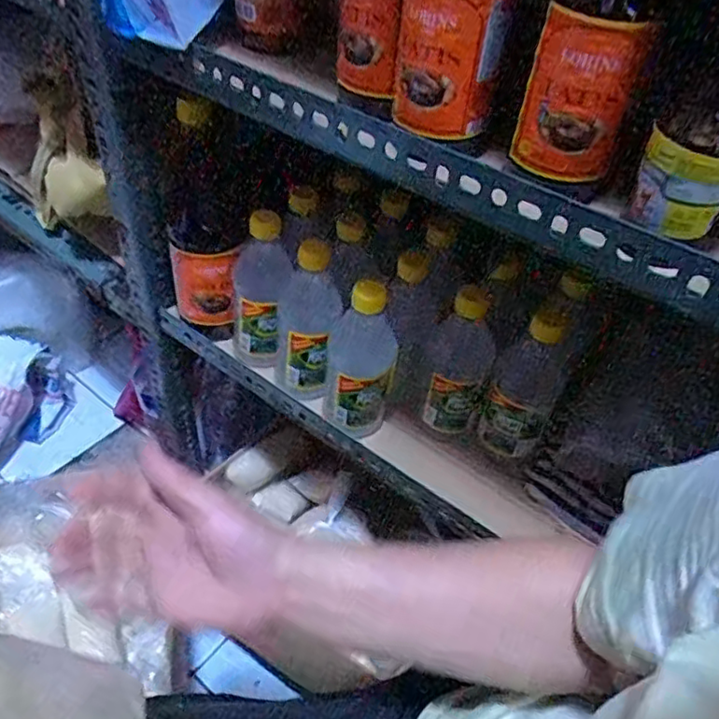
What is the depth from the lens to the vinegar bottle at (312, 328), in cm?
61.4
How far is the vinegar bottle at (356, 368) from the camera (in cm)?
58.7
